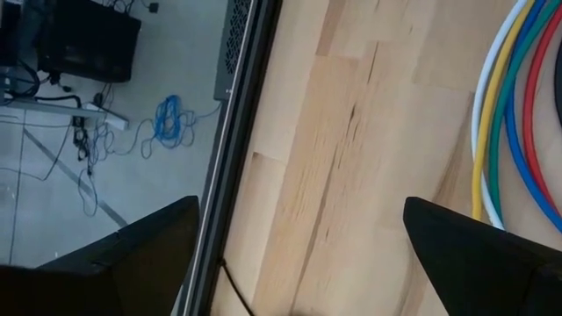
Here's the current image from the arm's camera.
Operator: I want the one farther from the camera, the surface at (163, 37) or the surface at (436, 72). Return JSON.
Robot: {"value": "surface at (163, 37)"}
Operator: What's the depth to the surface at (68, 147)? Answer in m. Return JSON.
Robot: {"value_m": 2.76}
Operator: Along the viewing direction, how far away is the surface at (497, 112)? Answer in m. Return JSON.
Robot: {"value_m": 0.18}
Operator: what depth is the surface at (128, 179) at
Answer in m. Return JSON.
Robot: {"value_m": 2.08}
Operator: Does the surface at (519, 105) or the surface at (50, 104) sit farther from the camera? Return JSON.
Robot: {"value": "surface at (50, 104)"}
